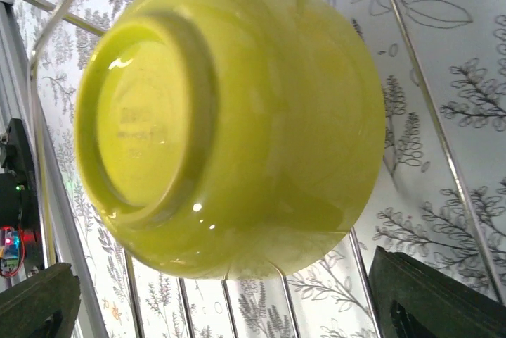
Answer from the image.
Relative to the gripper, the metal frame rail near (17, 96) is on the left.
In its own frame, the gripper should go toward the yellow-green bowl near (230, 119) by 0.2 cm to the right and 5.2 cm up.
